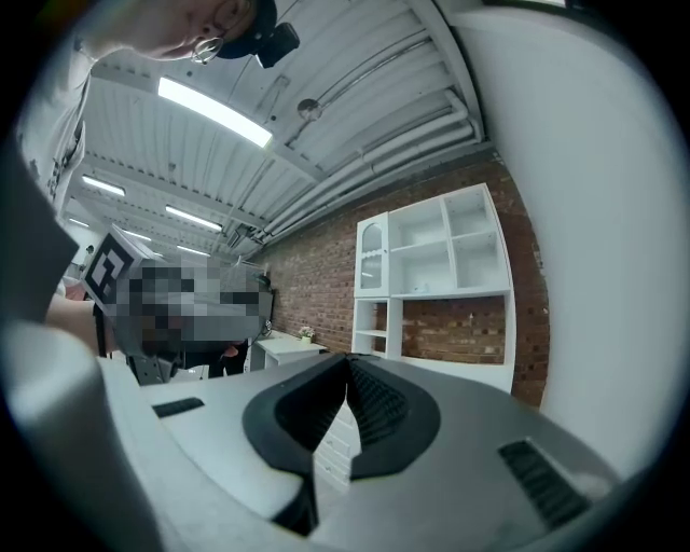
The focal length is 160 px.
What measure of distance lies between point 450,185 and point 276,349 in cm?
215.8

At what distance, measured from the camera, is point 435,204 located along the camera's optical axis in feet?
3.277

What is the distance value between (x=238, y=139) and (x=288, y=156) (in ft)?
2.290

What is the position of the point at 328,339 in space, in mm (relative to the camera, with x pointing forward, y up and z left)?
(1742, -727, 197)

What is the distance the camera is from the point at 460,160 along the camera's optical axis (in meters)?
1.137

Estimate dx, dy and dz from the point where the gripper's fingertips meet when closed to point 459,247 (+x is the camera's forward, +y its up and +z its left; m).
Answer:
(0.801, 0.223, -0.732)

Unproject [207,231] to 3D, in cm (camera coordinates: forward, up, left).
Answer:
(376.8, 123.3, 396.8)

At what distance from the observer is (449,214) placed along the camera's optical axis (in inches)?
41.24

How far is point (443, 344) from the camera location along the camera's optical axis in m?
1.004

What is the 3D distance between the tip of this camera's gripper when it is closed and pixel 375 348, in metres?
1.398

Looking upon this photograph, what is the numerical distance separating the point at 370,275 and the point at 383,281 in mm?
131

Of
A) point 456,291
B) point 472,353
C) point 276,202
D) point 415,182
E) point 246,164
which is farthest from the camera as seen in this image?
point 276,202

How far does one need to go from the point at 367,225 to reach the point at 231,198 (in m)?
2.770

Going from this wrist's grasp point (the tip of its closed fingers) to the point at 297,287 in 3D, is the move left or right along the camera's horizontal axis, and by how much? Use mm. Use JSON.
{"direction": "left", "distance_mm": 732}

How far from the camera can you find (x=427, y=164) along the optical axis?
1.346 meters

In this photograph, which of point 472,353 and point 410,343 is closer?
point 472,353

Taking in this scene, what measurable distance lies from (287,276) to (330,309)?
4.094 ft

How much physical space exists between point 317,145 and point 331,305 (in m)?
1.870

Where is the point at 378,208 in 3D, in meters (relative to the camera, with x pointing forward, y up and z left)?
(1.673, 0.710, -0.358)

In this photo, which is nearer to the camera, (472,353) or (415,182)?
(472,353)

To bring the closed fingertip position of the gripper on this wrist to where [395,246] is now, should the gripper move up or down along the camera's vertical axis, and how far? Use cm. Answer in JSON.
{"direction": "up", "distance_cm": 26.3}

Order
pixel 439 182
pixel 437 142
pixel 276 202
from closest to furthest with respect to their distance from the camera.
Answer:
pixel 437 142 < pixel 439 182 < pixel 276 202

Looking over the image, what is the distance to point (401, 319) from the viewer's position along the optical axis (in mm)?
1159

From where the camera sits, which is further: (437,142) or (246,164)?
(246,164)

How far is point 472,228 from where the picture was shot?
95.5 cm

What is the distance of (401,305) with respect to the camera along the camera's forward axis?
1.175 metres

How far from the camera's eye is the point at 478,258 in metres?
0.898
